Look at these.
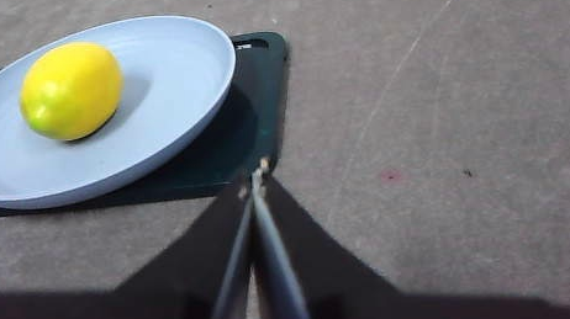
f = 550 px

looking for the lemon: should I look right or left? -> left
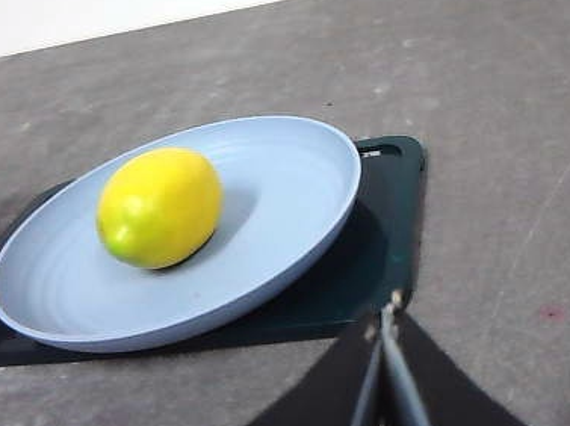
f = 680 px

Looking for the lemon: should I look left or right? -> left
